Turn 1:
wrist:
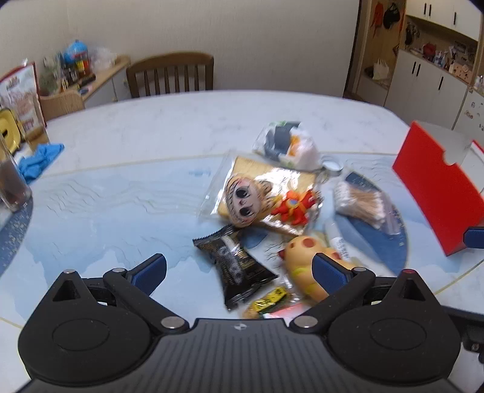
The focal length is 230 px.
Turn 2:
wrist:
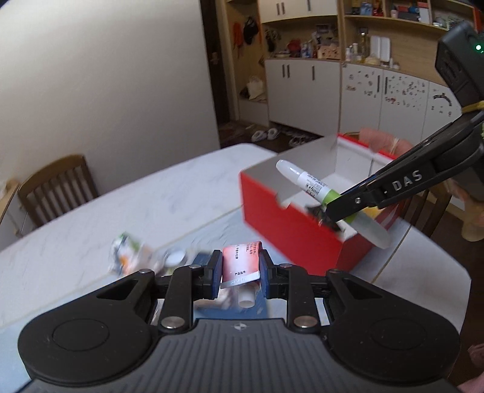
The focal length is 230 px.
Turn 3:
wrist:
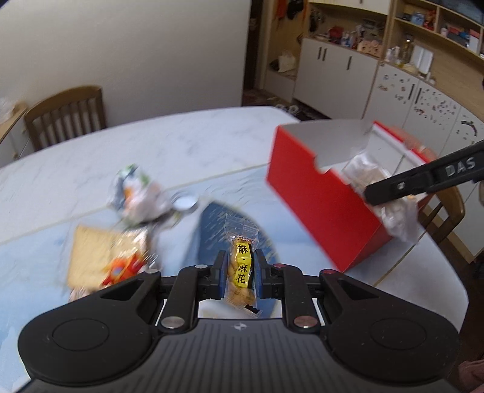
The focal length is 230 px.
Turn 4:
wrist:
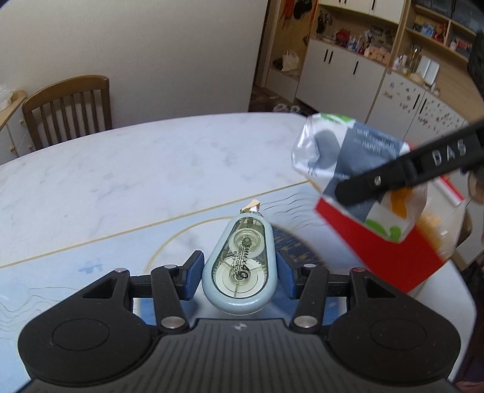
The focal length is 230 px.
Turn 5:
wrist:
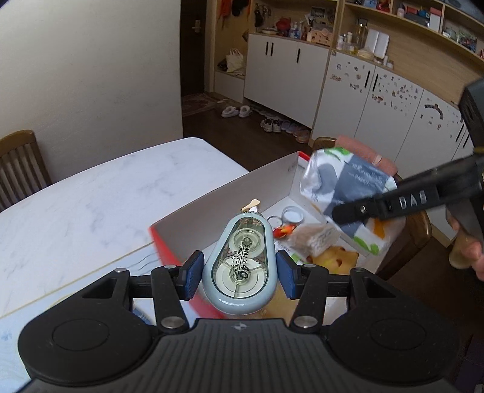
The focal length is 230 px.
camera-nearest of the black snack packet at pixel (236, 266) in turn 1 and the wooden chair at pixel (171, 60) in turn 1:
the black snack packet
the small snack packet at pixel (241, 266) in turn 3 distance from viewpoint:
13.6 centimeters
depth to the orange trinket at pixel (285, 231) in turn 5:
34.6 centimeters
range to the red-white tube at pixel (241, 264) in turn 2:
14.3 centimeters
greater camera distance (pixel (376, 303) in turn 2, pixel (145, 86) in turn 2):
pixel (145, 86) in turn 2
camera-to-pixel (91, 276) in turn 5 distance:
28.8 centimeters
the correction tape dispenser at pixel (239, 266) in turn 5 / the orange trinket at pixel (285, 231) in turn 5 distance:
22.0 centimeters
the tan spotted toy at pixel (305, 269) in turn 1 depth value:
18.6 centimeters
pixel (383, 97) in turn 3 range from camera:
150.5 centimeters
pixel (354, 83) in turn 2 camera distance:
156.9 centimeters
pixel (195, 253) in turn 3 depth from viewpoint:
27.8 centimeters
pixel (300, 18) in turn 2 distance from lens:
161.2 centimeters
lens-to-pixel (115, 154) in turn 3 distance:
42.0 centimeters
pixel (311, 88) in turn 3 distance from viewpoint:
219.1 centimeters
